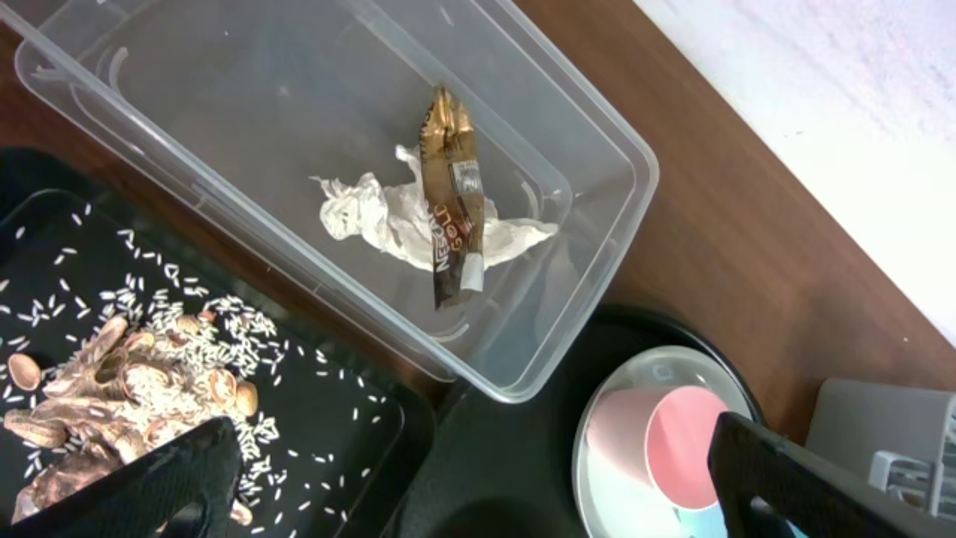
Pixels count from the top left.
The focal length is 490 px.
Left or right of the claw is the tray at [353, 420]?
left
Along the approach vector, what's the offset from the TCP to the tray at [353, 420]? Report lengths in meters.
around 0.166 meters
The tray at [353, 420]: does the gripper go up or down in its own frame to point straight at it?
down
